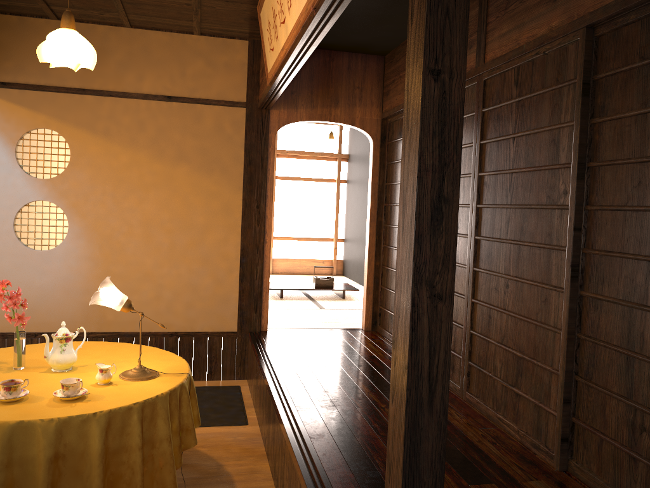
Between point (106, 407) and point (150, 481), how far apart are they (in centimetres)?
44

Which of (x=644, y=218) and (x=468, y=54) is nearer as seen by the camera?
(x=644, y=218)

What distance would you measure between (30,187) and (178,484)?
2817 mm

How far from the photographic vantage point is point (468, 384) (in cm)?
346

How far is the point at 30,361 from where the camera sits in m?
3.03

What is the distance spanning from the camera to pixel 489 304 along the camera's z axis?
3233 mm

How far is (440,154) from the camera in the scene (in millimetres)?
1263

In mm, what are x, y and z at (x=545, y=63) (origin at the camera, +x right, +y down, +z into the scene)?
(1100, -819, 2806)

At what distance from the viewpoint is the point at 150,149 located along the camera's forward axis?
4.84 metres

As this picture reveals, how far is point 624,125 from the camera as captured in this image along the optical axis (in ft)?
7.63

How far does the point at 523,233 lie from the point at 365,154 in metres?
5.75

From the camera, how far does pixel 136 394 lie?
8.51ft

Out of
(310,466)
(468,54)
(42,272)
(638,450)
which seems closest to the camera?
(638,450)

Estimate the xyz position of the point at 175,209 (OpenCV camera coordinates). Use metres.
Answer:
(-1.30, -0.16, 4.91)

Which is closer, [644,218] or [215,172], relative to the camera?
[644,218]

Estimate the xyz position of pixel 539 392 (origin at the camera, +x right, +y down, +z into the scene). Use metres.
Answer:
(1.05, 0.81, 2.75)

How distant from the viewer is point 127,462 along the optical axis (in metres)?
2.46

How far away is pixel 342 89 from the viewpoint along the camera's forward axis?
5.18 meters

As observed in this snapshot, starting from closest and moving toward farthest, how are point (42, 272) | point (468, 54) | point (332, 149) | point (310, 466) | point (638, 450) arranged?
point (638, 450) < point (310, 466) < point (468, 54) < point (42, 272) < point (332, 149)

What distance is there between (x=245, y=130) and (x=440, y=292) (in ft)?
13.1

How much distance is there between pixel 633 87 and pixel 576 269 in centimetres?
81

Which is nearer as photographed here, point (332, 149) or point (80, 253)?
point (80, 253)

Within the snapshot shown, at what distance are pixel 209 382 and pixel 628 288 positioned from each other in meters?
3.69
